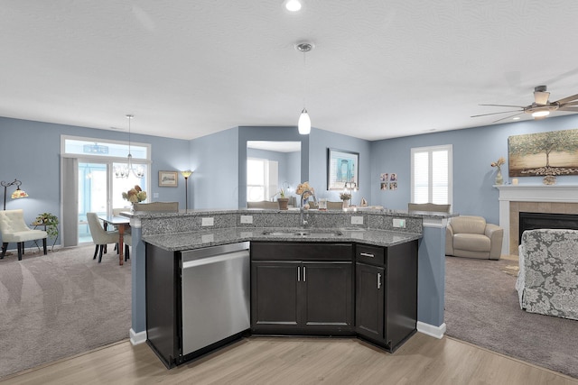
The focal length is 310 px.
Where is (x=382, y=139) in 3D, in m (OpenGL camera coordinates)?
(2.43, 1.39, -8.16)

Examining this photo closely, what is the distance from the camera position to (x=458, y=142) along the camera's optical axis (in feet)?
22.3

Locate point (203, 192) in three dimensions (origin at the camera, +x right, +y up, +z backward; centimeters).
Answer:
(-215, 0, -789)

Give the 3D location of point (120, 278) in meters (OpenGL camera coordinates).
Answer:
(-2.40, -1.22, -4.46)

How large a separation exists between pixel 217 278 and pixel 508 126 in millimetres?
6379

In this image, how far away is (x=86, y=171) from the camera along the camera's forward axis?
7.03m

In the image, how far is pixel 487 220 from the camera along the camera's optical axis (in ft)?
21.2

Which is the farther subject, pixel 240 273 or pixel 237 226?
pixel 237 226

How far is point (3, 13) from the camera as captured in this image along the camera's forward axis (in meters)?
2.39

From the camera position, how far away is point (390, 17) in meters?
2.44

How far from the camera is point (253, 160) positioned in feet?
30.1

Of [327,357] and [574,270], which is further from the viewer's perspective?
[574,270]

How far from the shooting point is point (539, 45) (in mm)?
2852

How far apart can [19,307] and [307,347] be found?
3141mm

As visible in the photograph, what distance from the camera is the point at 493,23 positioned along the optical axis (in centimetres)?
250

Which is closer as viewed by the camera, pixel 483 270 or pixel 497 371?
pixel 497 371

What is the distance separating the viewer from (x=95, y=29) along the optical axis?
2.62 metres

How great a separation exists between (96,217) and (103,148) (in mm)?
2749

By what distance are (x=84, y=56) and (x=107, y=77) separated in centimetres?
62

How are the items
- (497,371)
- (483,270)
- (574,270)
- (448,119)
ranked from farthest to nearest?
1. (448,119)
2. (483,270)
3. (574,270)
4. (497,371)

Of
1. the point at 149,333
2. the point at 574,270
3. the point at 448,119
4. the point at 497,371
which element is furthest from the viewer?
the point at 448,119

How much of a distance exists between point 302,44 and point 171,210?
6.72ft

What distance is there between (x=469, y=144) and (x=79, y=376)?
7.28m
